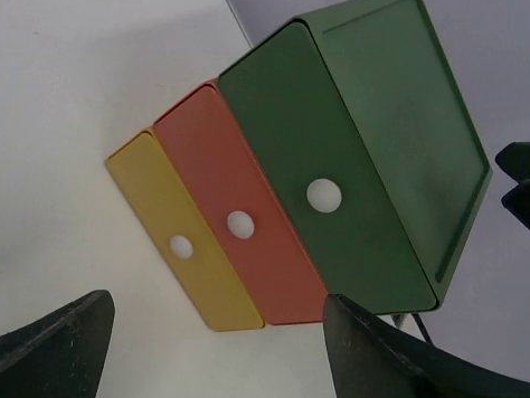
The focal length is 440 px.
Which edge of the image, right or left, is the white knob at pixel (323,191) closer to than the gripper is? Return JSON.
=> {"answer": "right"}
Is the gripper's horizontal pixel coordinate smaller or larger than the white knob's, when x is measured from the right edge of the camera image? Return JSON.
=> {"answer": "larger"}
